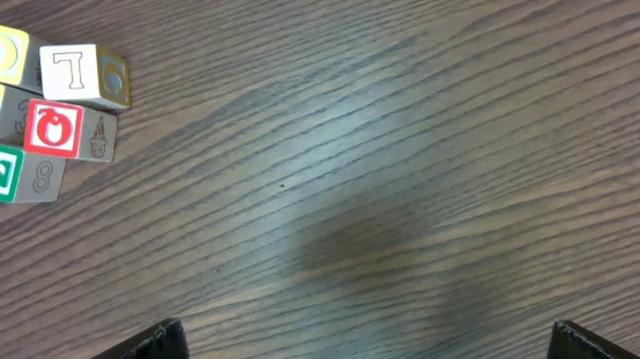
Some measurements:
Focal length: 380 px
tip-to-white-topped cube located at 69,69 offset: Left 164 millimeters / up 53 millimeters / forward 143 millimeters.
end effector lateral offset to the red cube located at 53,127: Left 173 millimeters.
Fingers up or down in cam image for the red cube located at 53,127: Up.
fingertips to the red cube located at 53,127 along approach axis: 131 millimeters.
